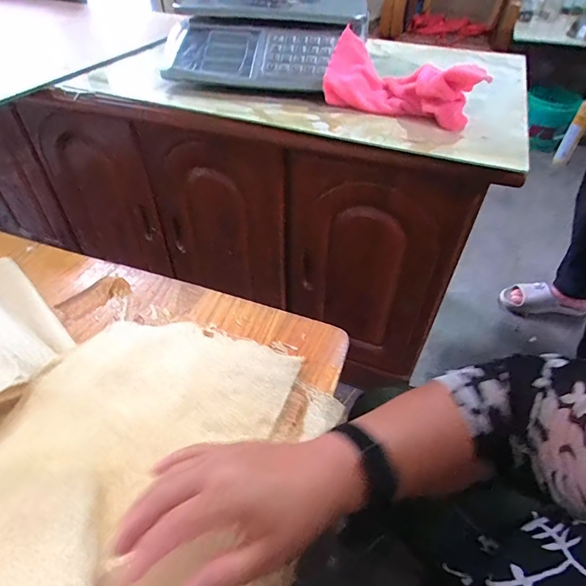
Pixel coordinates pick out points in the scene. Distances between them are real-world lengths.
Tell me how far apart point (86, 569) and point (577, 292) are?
176.9 centimetres

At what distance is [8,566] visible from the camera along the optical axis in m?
0.285

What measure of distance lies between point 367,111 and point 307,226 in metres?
0.240

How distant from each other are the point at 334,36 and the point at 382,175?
26.0 cm

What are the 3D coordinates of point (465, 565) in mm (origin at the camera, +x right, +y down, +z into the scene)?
(198, 314, 450)

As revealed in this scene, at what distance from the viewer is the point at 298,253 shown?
857 mm

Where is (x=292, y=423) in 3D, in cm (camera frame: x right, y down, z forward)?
(0.0, 14.8, 44.6)

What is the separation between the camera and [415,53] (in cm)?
121.4

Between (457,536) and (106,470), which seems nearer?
(106,470)

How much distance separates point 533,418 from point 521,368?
5.8 cm

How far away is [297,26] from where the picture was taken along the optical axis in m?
0.692

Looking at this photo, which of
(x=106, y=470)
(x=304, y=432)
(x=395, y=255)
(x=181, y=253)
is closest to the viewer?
(x=106, y=470)

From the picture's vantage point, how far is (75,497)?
0.339 metres

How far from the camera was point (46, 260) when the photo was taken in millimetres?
655

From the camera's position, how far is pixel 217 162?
0.776m

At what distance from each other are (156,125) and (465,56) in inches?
45.69

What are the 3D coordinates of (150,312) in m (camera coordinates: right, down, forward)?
(-0.206, 0.028, 0.566)

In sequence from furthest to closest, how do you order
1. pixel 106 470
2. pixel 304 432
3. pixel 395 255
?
pixel 395 255 → pixel 304 432 → pixel 106 470

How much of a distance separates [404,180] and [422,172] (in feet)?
0.106

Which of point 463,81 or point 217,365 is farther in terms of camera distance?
point 463,81

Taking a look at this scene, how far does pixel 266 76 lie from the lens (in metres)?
0.671

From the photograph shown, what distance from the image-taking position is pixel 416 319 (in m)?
0.909

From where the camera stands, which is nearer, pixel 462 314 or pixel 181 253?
pixel 181 253
